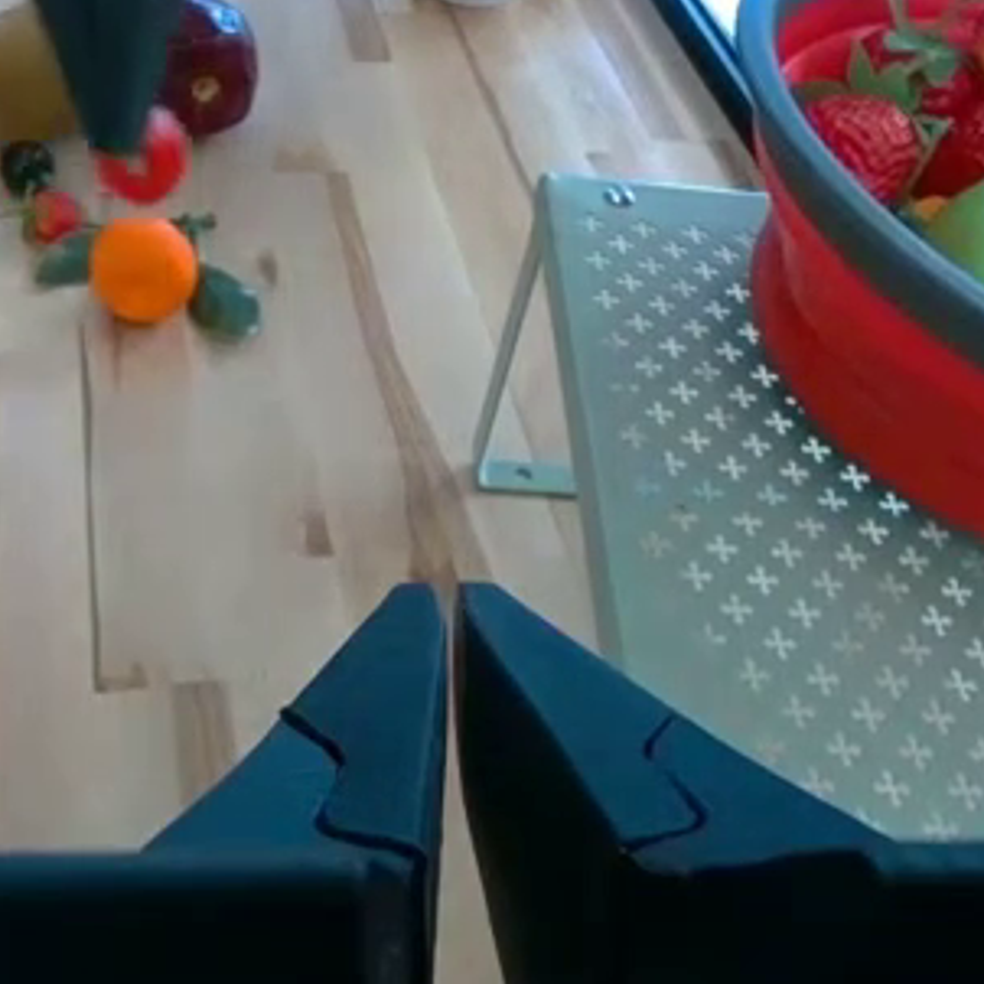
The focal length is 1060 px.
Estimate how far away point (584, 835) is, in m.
0.063
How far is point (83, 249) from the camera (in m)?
0.462
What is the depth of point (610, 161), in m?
0.557
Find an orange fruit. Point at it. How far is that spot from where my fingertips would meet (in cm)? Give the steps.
Where the fingertips would meet: at (468, 645), depth ≈ 10.9 cm
Orange fruit: at (148, 265), depth ≈ 42.6 cm
Forward = object depth − fingertip depth = 42.6 − 10.9 = 31.7 cm
Right of the fingertips ≈ -9.7 cm
Down from the fingertips ≈ -9.9 cm
Distance = √(forward² + right² + down²) = √(31.7² + (-9.7)² + (-9.9)²) = 34.6 cm
